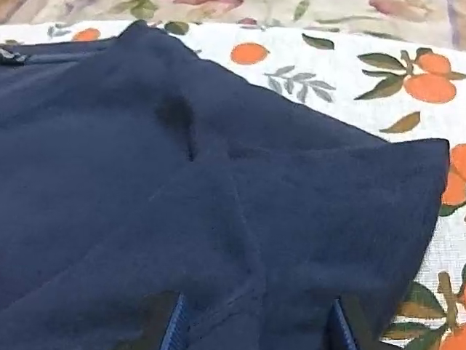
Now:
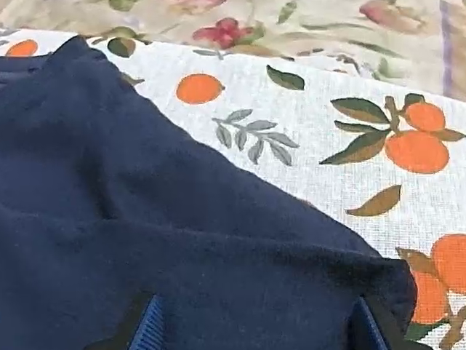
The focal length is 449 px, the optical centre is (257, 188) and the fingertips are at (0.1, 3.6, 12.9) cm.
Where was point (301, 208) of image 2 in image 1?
[345, 125]
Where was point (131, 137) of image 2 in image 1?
[204, 84]
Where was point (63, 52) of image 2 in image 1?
[129, 33]
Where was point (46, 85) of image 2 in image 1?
[120, 56]
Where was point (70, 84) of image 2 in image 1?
[143, 52]
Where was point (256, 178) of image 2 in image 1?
[308, 108]
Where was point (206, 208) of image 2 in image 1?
[270, 127]
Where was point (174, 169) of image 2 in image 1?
[242, 103]
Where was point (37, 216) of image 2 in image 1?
[122, 155]
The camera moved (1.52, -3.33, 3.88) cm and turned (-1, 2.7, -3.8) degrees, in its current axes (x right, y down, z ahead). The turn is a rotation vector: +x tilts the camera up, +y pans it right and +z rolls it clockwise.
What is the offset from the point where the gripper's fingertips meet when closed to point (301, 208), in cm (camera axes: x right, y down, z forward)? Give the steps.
Same point in image 1: (345, 125)
Lens distortion: small
Without the rotation = (345, 125) rotated by (1, -2.7, 3.8) degrees = (328, 123)
Shift in y = 123 - 208 = -85 px
Pixels from centre = 123 - 188 = -65 px
Depth = (focal length * move down - pixels from centre * move ahead) / shift = (449 * (-3.33) - (-65) * 3.88) / (-85) = (-1495.17 - (-252.2)) / (-85) = -1242.97 / (-85) = 14.6 cm
Right of the camera = (x - centre x) * depth / focal length = (301 - 257) * 14.6 / 449 = 1.4 cm
Down from the camera = (y - centre y) * depth / focal length = (208 - 188) * 14.6 / 449 = 0.7 cm
Offset = (right, down, depth) - fingertips = (1.4, 0.7, 14.6) - (0.1, 3.6, 12.9) = (1.3, -2.9, 1.7) cm
Between the fingers? no
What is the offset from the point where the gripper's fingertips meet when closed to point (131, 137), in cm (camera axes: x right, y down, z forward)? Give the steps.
Same point in image 1: (204, 84)
Lens distortion: small
Without the rotation = (204, 84) rotated by (1, -2.7, 3.8) degrees = (190, 71)
Shift in y = 71 - 137 = -66 px
Pixels from centre = 71 - 188 = -117 px
Depth = (focal length * move down - pixels from centre * move ahead) / shift = (449 * (-3.33) - (-117) * 3.88) / (-66) = (-1495.17 - (-453.96)) / (-66) = -1041.21 / (-66) = 15.8 cm
Right of the camera ≈ -4.6 cm
Down from the camera ≈ -1.9 cm
Offset = (right, down, depth) - fingertips = (-4.6, -1.9, 15.8) - (0.1, 3.6, 12.9) = (-4.7, -5.5, 2.9) cm
Between the fingers? no
